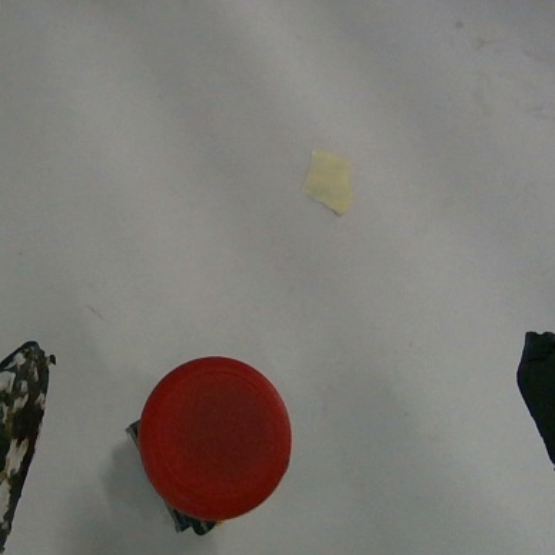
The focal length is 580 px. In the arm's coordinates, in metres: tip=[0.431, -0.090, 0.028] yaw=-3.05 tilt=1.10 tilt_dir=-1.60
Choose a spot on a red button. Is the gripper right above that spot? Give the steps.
Red button: pixel (216, 426)
Going straight down, the gripper lands at: (235, 424)
Gap right in the image ≈ -0.005 m
Gap up in the image ≈ -0.001 m
Image right, in the arm's axes = (cos(yaw), sin(yaw)) = (cos(-3.05), sin(-3.05)) = (-0.996, -0.091)
Image up, in the arm's axes = (-sin(yaw), cos(yaw)) = (0.091, -0.996)
Move = gap right · image right + gap up · image up = -0.005 · (-0.996, -0.091) + (-0.001) · (0.091, -0.996) = (0.005, 0.001) m
Target = tip + move = (0.431, -0.090) + (0.005, 0.001) = (0.436, -0.089) m
Length of the move = √(0.005² + 0.001²) = 0.005 m
Lined up (within 0.02 m)? 0.005 < 0.02, so yes
